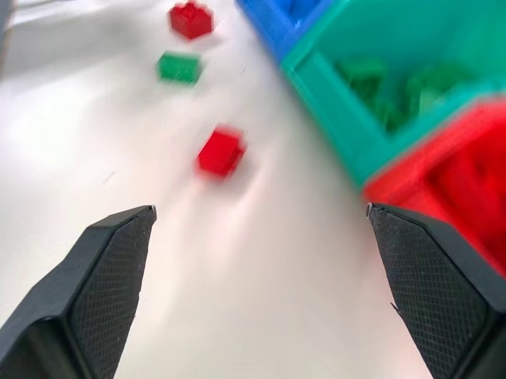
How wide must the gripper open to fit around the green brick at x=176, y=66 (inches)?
0.9
